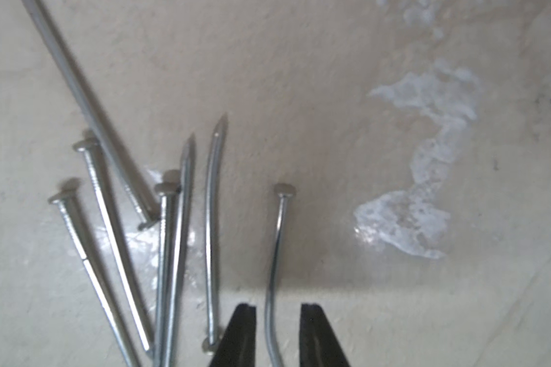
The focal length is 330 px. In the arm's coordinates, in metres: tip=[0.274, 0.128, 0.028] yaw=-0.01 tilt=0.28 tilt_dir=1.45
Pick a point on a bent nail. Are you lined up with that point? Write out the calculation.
Bent nail: at (279, 245)
Where the gripper would land: (277, 286)
Error right in the picture ≈ 0.001 m
Error up in the picture ≈ 0.015 m
Picture right, in the arm's axes = (cos(yaw), sin(yaw)) = (cos(-0.01), sin(-0.01)) = (1.000, -0.010)
Picture up, in the arm's axes = (-sin(yaw), cos(yaw)) = (0.010, 1.000)
Move = error right × picture right + error up × picture up = 0.001 × (1.000, -0.010) + 0.015 × (0.010, 1.000) = (0.001, 0.015) m
New position = tip + move = (0.274, 0.128) + (0.001, 0.015) = (0.275, 0.143) m
Length of the move = √(0.001² + 0.015²) = 0.015 m
Lined up (within 0.02 m)? 0.015 < 0.02, so yes
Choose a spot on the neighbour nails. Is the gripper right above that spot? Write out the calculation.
Neighbour nails: at (176, 271)
Where the gripper would land: (277, 286)
Error right in the picture ≈ -0.034 m
Error up in the picture ≈ 0.007 m
Picture right, in the arm's axes = (cos(yaw), sin(yaw)) = (cos(-0.01), sin(-0.01)) = (1.000, -0.010)
Picture up, in the arm's axes = (-sin(yaw), cos(yaw)) = (0.010, 1.000)
Move = error right × picture right + error up × picture up = -0.034 × (1.000, -0.010) + 0.007 × (0.010, 1.000) = (-0.034, 0.007) m
New position = tip + move = (0.274, 0.128) + (-0.034, 0.007) = (0.240, 0.135) m
Length of the move = √((-0.034)² + 0.007²) = 0.035 m
Lined up (within 0.02 m)? 0.035 ≥ 0.02, so no
